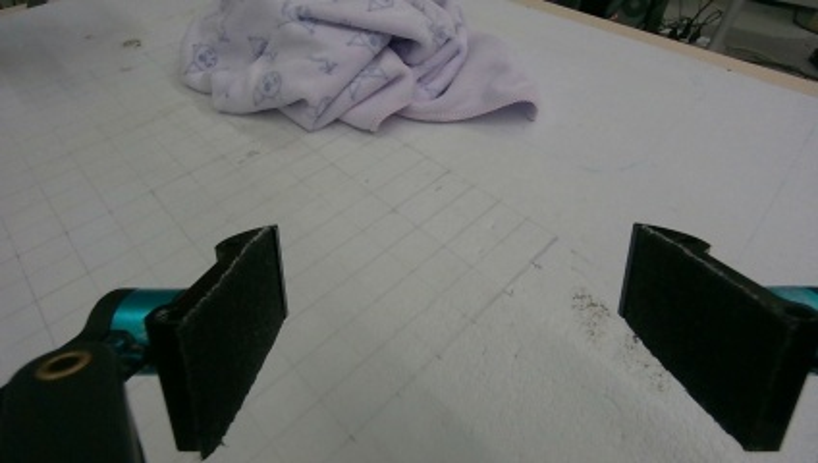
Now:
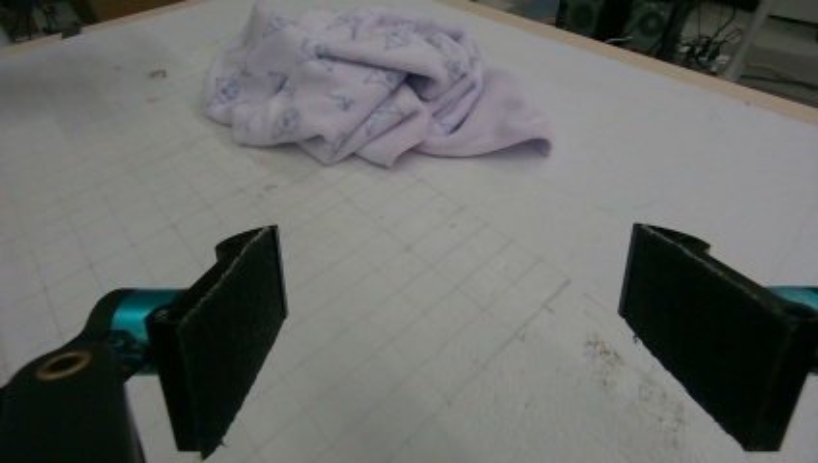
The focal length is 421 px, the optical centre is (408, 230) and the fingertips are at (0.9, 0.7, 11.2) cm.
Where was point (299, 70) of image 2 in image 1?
[280, 33]
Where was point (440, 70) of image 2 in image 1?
[425, 33]
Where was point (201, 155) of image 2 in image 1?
[180, 123]
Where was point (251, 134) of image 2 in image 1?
[232, 100]
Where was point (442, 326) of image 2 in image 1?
[430, 284]
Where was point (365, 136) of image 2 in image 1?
[350, 100]
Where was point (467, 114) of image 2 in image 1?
[452, 79]
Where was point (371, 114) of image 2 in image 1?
[355, 78]
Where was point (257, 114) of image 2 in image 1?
[237, 80]
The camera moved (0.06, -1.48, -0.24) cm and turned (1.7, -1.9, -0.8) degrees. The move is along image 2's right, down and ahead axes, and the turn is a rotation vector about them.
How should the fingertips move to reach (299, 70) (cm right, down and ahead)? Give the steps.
Same point in image 1: (280, 33)
Lens distortion: small
Without the rotation = (280, 33) rotated by (-1.7, 1.9, 0.8) degrees = (299, 48)
Parallax in y = 48 - 70 = -22 px
Pixels from centre = 48 - 230 = -182 px
Depth = (focal length * move down - pixels from centre * move ahead) / parallax = (421 * (-1.48) - (-182) * (-0.24)) / (-22) = (-623.08 - 43.68) / (-22) = -666.76 / (-22) = 30.3 cm
Right of the camera = (x - centre x) * depth / focal length = (299 - 408) * 30.3 / 421 = -7.8 cm
Down from the camera = (y - centre y) * depth / focal length = (70 - 230) * 30.3 / 421 = -11.5 cm
Offset = (right, down, depth) - fingertips = (-7.8, -11.5, 30.3) - (0.9, 0.7, 11.2) = (-8.7, -12.2, 19.1) cm
Between the fingers? no
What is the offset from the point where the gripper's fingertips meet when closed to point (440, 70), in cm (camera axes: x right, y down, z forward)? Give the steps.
Same point in image 1: (425, 33)
Lens distortion: small
Without the rotation = (425, 33) rotated by (-1.7, 1.9, 0.8) degrees = (441, 48)
Parallax in y = 48 - 70 = -22 px
Pixels from centre = 48 - 230 = -182 px
Depth = (focal length * move down - pixels from centre * move ahead) / parallax = (421 * (-1.48) - (-182) * (-0.24)) / (-22) = (-623.08 - 43.68) / (-22) = -666.76 / (-22) = 30.3 cm
Right of the camera = (x - centre x) * depth / focal length = (440 - 408) * 30.3 / 421 = 2.3 cm
Down from the camera = (y - centre y) * depth / focal length = (70 - 230) * 30.3 / 421 = -11.5 cm
Offset = (right, down, depth) - fingertips = (2.3, -11.5, 30.3) - (0.9, 0.7, 11.2) = (1.4, -12.2, 19.1) cm
Between the fingers? no
